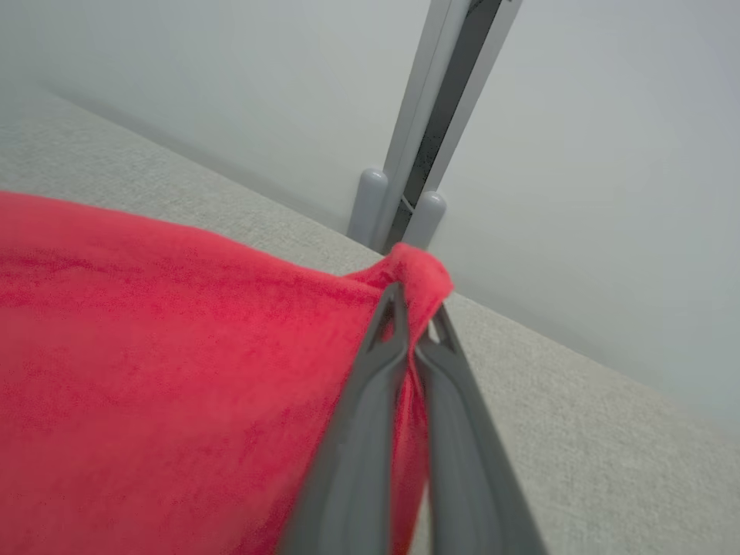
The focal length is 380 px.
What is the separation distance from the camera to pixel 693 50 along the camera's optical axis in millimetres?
305

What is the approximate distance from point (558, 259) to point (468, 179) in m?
0.144

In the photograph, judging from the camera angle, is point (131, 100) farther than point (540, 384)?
Yes

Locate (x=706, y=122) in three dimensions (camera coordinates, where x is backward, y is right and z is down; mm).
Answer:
(-327, 321, -151)

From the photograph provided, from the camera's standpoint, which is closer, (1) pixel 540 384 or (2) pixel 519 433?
(2) pixel 519 433

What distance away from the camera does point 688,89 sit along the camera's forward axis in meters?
0.321

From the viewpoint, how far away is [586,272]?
42.2 cm

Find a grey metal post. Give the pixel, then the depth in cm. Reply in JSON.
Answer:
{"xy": [423, 116], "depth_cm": 43.4}

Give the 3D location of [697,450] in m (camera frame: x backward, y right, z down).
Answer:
(-0.154, 0.157, 0.083)

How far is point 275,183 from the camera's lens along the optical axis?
0.517 meters

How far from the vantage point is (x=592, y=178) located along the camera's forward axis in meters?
0.379

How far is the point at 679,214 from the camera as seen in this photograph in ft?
1.205

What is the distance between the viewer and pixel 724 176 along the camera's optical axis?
0.341 m

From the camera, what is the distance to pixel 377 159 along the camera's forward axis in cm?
48.1

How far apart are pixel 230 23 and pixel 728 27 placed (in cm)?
47.2

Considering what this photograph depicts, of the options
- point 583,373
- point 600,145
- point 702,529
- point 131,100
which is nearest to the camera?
point 702,529

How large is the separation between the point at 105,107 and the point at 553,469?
624 millimetres

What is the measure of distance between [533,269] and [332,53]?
332 mm
